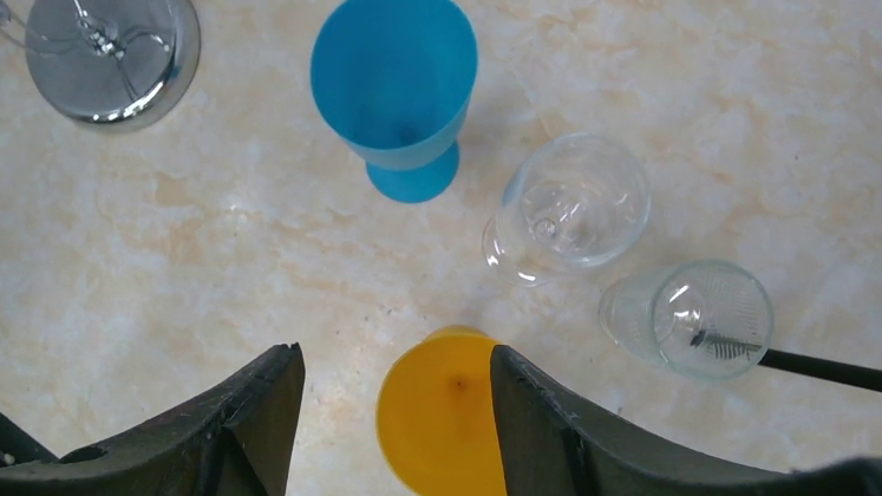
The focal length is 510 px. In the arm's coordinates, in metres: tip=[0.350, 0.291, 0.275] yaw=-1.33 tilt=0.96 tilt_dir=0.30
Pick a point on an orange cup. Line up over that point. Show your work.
Orange cup: pixel (437, 437)
Going straight down, the gripper lands at: (410, 344)
Error right in the picture ≈ 0.012 m
Error up in the picture ≈ -0.044 m
Picture right, in the arm's axes = (cos(yaw), sin(yaw)) = (cos(-1.33), sin(-1.33)) = (0.238, -0.971)
Picture up, in the arm's axes = (-sin(yaw), cos(yaw)) = (0.971, 0.238)
Move = error right × picture right + error up × picture up = 0.012 × (0.238, -0.971) + (-0.044) × (0.971, 0.238) = (-0.040, -0.022) m
Target = tip + move = (0.350, 0.291) + (-0.040, -0.022) = (0.310, 0.269) m
Length of the move = √((-0.040)² + (-0.022)²) = 0.046 m
Lined up to begin with (within 0.02 m)? 0.046 ≥ 0.02, so no
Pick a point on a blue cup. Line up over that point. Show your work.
Blue cup: pixel (396, 50)
Going straight down, the gripper lands at: (410, 344)
Error right in the picture ≈ -0.010 m
Error up in the picture ≈ 0.161 m
Picture right, in the arm's axes = (cos(yaw), sin(yaw)) = (cos(-1.33), sin(-1.33)) = (0.238, -0.971)
Picture up, in the arm's axes = (-sin(yaw), cos(yaw)) = (0.971, 0.238)
Move = error right × picture right + error up × picture up = -0.010 × (0.238, -0.971) + 0.161 × (0.971, 0.238) = (0.154, 0.048) m
Target = tip + move = (0.350, 0.291) + (0.154, 0.048) = (0.504, 0.339) m
Length of the move = √(0.154² + 0.048²) = 0.161 m
Lined up to begin with (within 0.02 m)? 0.161 ≥ 0.02, so no
